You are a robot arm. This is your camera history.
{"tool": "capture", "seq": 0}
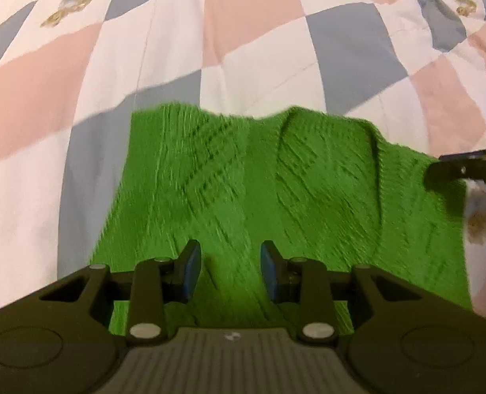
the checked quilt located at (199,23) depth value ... 0.29 metres
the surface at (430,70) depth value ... 0.30 metres
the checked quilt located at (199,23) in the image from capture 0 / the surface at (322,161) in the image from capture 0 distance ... 0.21 metres
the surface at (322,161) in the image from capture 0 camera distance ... 0.22 metres
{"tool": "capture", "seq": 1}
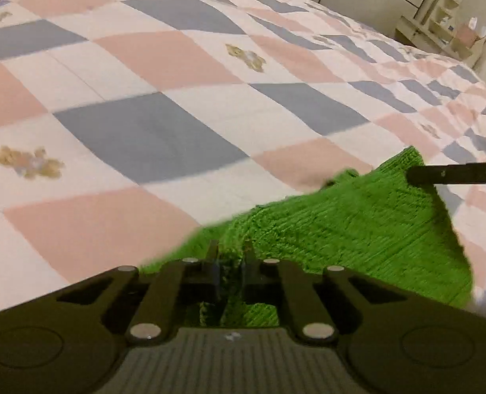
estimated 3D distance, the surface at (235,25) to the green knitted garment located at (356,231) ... 0.45 metres
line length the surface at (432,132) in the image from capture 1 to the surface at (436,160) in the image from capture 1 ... 0.13 metres
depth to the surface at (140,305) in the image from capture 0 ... 0.08 metres
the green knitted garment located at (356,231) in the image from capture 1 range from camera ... 0.22 metres
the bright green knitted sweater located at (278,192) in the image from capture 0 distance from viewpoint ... 0.22 metres
